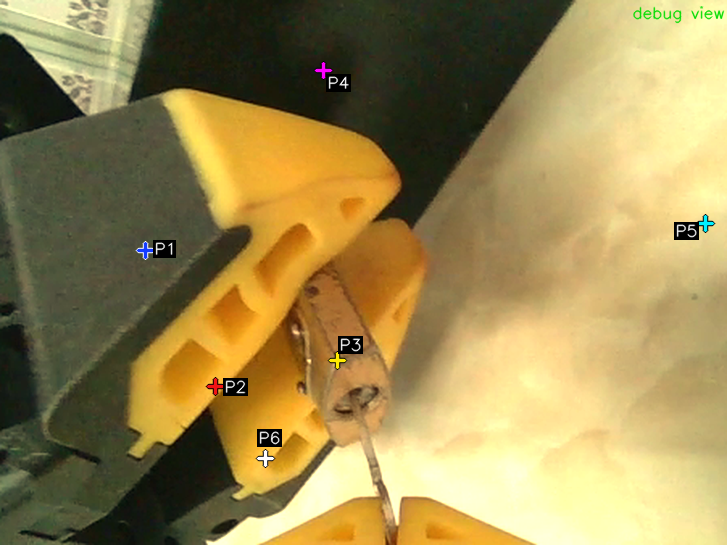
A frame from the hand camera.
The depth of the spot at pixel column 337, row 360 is 100 mm.
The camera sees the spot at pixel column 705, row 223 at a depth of 107 mm.
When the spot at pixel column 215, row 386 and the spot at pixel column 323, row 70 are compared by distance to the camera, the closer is the spot at pixel column 215, row 386.
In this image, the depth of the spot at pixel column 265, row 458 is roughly 119 mm.
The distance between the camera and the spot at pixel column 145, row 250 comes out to 91 mm.
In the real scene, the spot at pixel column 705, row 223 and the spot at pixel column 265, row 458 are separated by 90 mm, point to point.
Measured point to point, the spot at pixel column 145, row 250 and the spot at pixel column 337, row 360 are 33 mm apart.
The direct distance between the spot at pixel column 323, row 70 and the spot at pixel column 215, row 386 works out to 78 mm.
